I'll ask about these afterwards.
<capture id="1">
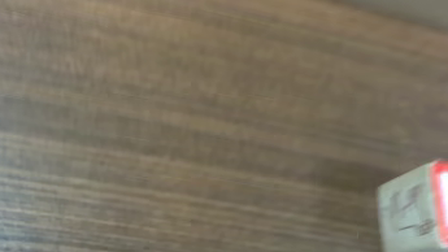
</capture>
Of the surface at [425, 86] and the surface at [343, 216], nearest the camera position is the surface at [343, 216].
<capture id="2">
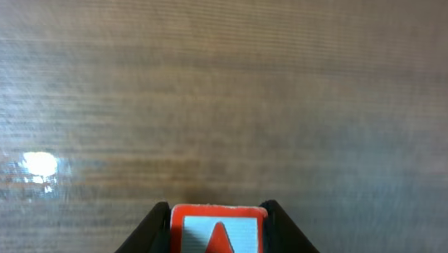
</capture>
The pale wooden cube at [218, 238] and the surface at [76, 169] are 6.9 cm apart.
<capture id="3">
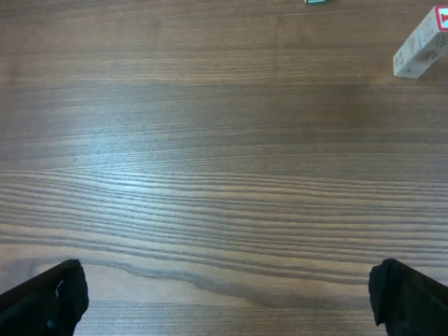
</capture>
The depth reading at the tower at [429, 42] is 30.2 cm.
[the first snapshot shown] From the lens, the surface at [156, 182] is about 15.0 cm away.
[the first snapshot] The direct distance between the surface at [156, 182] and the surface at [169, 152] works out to 1.3 cm.
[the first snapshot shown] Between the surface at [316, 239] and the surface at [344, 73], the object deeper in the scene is the surface at [344, 73].
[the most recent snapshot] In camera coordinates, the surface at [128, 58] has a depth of 42.0 cm.
